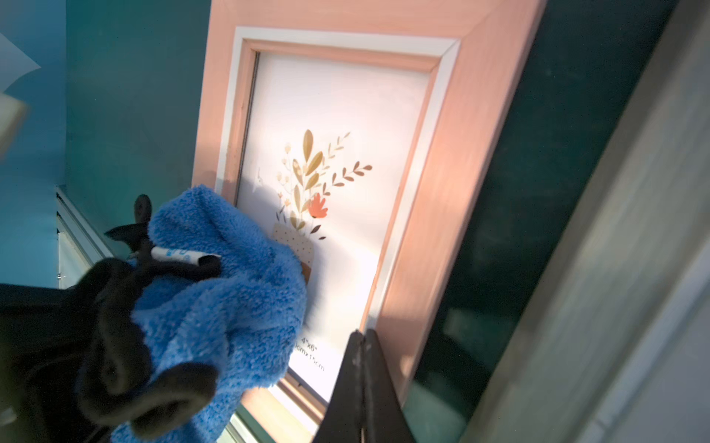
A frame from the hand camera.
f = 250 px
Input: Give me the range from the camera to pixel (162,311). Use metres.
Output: approximately 0.083 metres
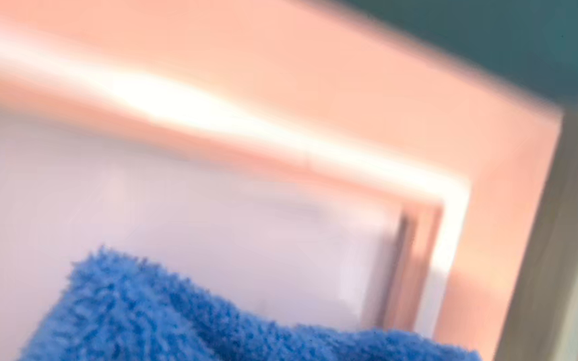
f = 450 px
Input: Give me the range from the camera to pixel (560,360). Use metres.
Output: approximately 0.123 metres
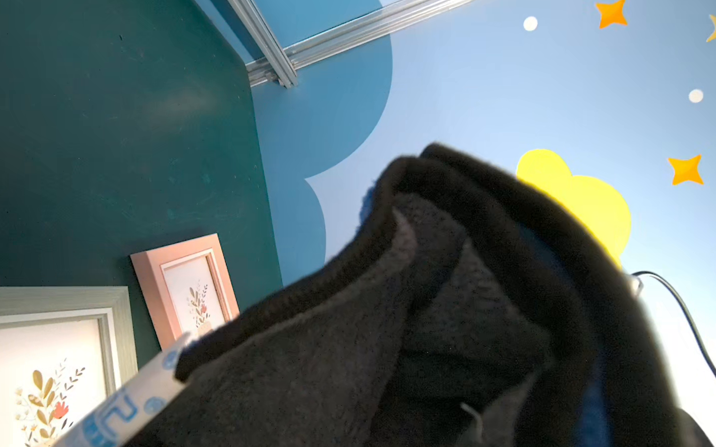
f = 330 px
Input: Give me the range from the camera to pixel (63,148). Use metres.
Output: approximately 0.262 metres
